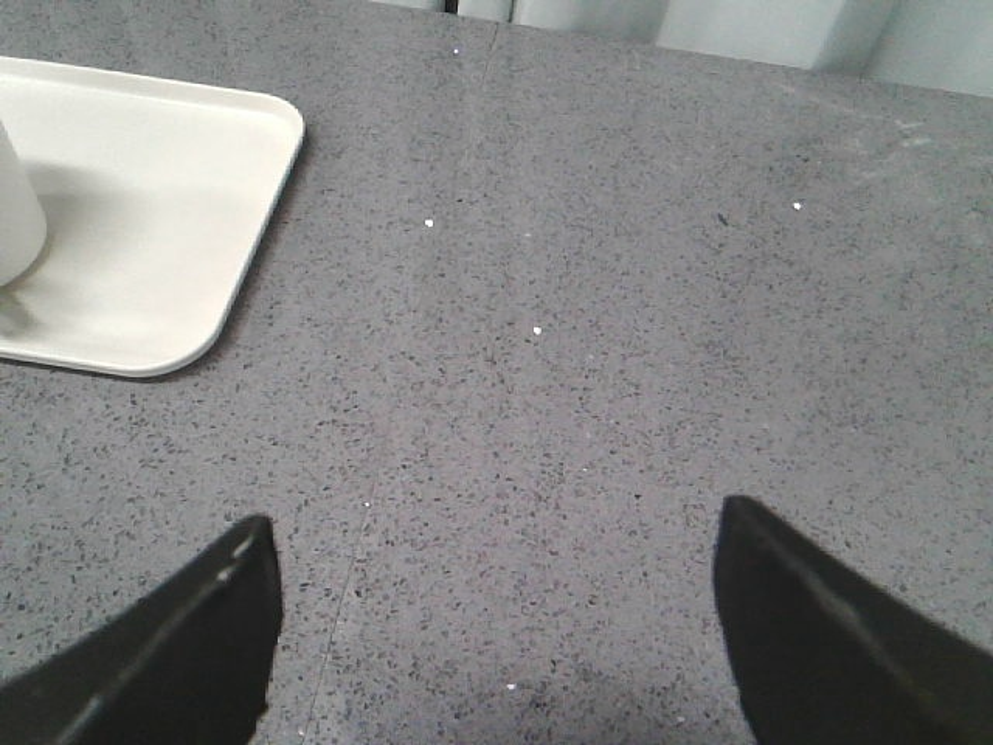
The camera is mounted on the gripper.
**Question:** How far is the white mug at column 22, row 218 in front of your fingers, counting only the direction they point?
(A) 62.7 cm
(B) 42.8 cm
(C) 29.2 cm
**Answer:** C

**Question:** Gripper needs to go left or right to reach the white mug at column 22, row 218?
(A) right
(B) left
**Answer:** B

